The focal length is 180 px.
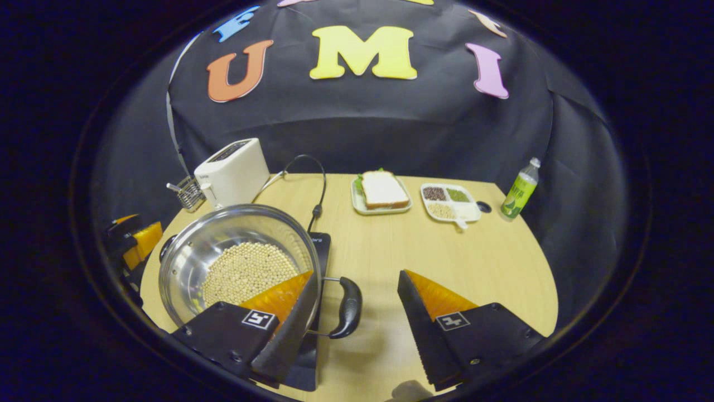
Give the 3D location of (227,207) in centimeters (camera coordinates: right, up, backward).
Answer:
(-21.4, -0.5, -23.8)

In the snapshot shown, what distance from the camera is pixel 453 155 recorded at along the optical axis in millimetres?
615

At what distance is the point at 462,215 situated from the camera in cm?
40.3

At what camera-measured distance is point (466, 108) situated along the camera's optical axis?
473 millimetres

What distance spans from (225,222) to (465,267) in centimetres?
45.9

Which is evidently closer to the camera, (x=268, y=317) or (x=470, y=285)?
(x=268, y=317)

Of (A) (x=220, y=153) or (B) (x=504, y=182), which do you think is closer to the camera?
(A) (x=220, y=153)

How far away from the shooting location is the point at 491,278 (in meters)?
0.27

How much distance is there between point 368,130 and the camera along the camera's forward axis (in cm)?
57.3

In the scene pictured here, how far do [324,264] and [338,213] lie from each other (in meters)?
0.19

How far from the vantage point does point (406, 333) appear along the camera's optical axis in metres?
0.21

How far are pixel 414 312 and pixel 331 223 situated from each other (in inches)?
13.04

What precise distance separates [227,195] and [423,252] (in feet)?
1.55

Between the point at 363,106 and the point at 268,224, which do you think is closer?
the point at 268,224

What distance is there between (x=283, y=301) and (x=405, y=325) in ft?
0.75

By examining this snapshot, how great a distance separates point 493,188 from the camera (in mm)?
526

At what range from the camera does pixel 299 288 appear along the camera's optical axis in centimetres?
11.4

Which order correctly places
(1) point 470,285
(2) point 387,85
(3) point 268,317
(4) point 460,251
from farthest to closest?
1. (2) point 387,85
2. (4) point 460,251
3. (1) point 470,285
4. (3) point 268,317

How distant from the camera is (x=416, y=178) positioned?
0.56 metres

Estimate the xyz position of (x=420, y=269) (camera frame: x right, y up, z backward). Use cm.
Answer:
(11.8, -14.0, -30.9)

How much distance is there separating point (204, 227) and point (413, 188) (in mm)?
525

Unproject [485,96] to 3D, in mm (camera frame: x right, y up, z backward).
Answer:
(473, 459, -420)

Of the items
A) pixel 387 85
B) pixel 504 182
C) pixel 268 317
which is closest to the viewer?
pixel 268 317
